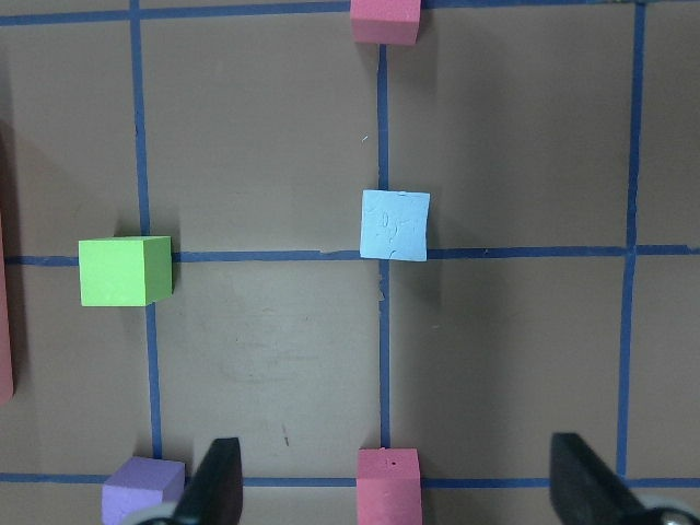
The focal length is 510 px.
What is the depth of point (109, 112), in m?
0.498
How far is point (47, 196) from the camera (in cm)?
51.2
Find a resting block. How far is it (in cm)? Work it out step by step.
Location: (125, 270)
Opposite edges: (125, 237), (125, 305)
Apparent size = 305 - 237 = 68 px
True size ≈ 6.0 cm
Depth = focal length · true size / apparent size = 510 · 6.0 / 68 = 45.0 cm
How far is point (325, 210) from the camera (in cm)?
50.3
